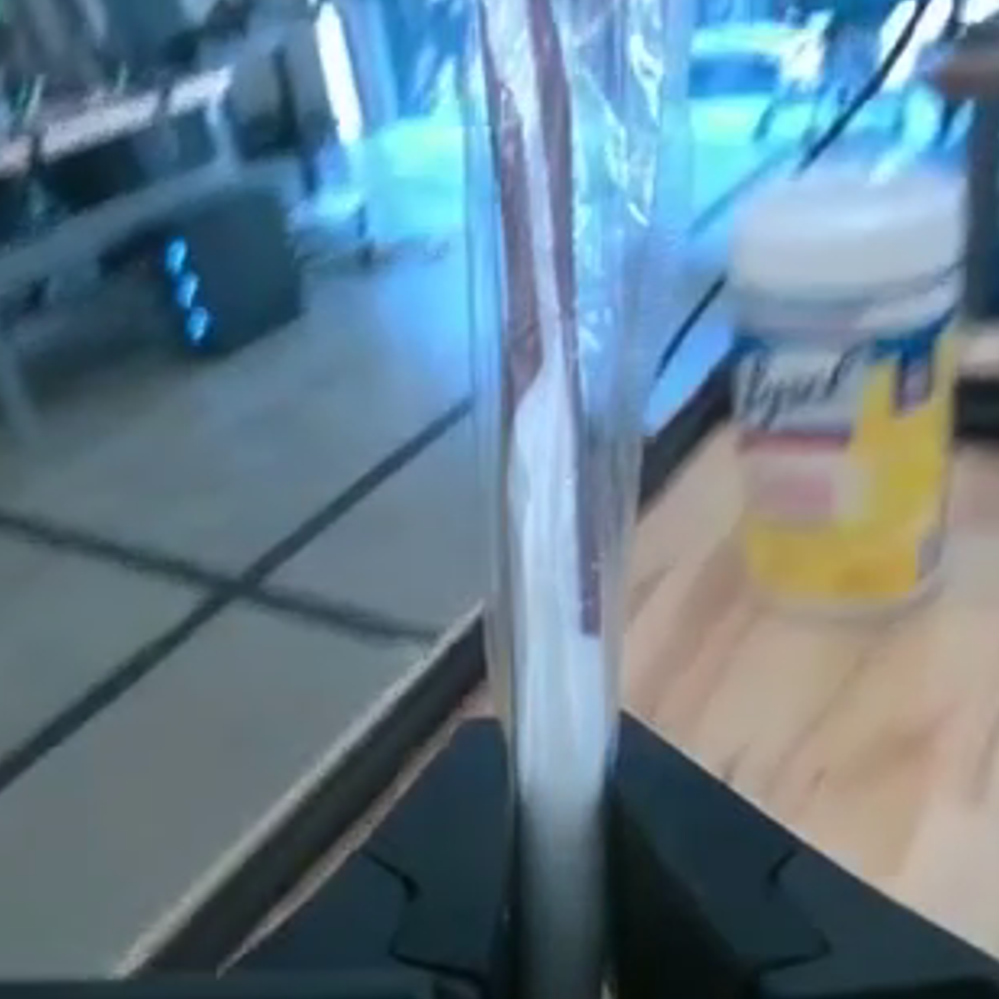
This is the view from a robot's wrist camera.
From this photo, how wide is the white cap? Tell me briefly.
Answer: I'd say 0.098 meters.
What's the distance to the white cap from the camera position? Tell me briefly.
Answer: It's about 0.453 meters away.
